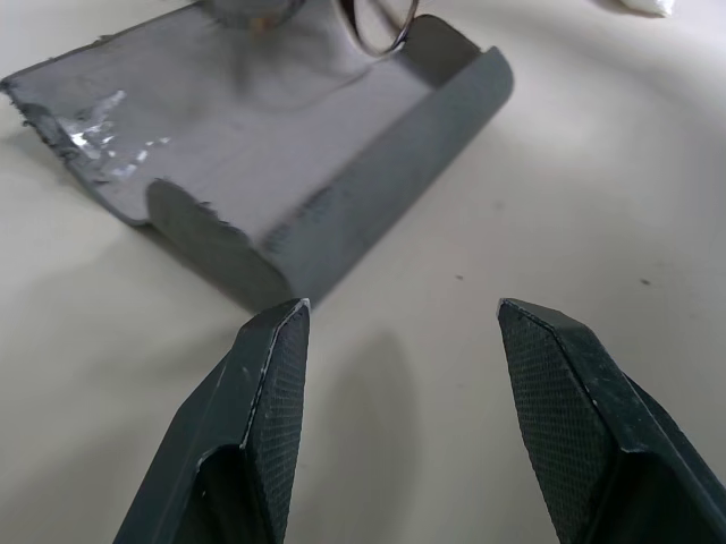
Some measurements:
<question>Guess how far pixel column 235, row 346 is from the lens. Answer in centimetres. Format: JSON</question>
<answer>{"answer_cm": 7.7}</answer>
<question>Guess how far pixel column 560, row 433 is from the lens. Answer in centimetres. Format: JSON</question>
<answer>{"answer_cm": 7.2}</answer>
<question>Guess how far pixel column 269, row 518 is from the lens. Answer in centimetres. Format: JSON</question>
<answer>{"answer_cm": 6.6}</answer>
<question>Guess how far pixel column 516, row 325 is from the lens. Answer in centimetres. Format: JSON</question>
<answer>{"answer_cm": 9.5}</answer>
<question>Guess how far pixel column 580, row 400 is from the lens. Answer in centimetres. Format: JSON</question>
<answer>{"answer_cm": 6.6}</answer>
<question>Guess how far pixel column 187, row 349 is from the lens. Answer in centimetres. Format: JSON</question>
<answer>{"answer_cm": 12.1}</answer>
